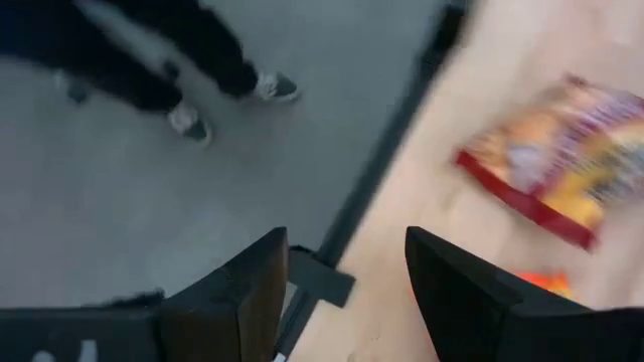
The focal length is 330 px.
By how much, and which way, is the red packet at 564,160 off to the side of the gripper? right: 15.2 cm
